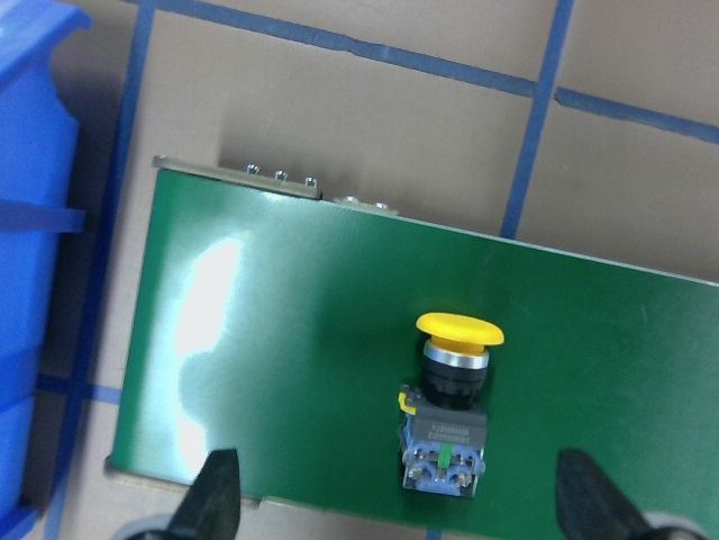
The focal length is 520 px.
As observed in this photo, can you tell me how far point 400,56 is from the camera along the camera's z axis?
1.016 feet

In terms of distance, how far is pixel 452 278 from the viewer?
0.25 m

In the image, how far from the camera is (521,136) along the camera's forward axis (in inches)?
12.40

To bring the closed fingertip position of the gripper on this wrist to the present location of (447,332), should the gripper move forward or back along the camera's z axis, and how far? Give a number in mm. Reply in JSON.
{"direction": "forward", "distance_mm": 82}

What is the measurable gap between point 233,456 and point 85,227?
232mm

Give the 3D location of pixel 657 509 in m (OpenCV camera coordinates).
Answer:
(0.149, 0.120, 0.262)

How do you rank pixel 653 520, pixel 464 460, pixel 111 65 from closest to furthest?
pixel 464 460, pixel 653 520, pixel 111 65

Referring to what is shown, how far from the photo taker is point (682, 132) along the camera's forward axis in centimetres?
31.7

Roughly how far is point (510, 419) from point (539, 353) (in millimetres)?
35

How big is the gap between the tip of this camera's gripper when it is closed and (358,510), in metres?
0.12

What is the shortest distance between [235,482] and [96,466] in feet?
0.78

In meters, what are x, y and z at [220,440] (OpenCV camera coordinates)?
(-0.070, 0.083, 0.256)

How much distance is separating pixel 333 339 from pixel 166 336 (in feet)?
0.26

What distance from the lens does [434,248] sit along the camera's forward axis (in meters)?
0.25

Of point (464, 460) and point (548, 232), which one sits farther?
point (548, 232)

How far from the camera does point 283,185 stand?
0.25m

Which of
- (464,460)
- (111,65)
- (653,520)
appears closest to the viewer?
(464,460)

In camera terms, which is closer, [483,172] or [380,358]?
[380,358]

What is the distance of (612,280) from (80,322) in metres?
0.30

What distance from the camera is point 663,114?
0.32 metres

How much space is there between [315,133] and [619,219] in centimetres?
19.4

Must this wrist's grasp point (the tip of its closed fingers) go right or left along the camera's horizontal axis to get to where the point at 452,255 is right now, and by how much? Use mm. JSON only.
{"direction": "right", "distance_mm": 31}

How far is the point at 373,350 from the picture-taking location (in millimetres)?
255

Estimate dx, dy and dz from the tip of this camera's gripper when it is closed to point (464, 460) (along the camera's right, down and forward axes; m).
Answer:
(0.035, 0.029, 0.080)

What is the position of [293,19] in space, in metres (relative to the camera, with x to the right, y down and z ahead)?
(-0.040, -0.149, 0.307)

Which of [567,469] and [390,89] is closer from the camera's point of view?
[567,469]

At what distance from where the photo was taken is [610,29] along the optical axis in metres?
0.31
